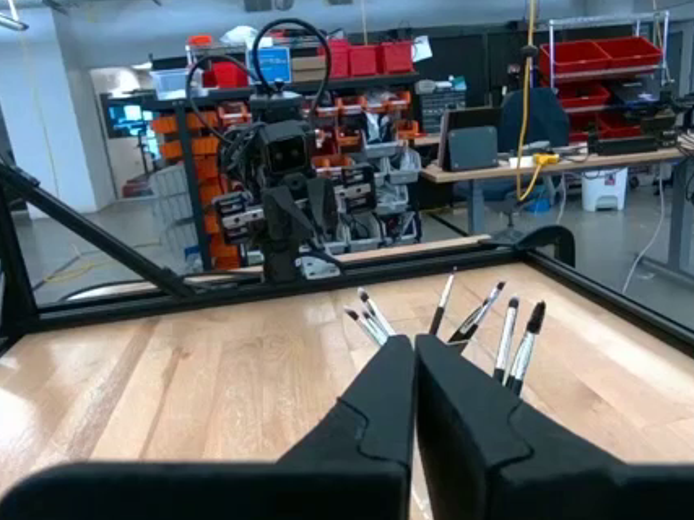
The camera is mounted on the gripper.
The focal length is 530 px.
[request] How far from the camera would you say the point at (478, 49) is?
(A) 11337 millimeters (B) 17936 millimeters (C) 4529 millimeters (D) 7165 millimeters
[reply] (C) 4529 millimeters
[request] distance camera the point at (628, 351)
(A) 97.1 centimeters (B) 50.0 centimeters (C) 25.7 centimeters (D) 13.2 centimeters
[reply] (B) 50.0 centimeters
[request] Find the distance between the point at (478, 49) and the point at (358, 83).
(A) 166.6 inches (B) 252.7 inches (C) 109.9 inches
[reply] (C) 109.9 inches
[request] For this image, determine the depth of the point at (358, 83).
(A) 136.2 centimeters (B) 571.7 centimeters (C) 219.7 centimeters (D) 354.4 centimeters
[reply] (C) 219.7 centimeters
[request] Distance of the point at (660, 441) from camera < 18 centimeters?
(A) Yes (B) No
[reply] (B) No
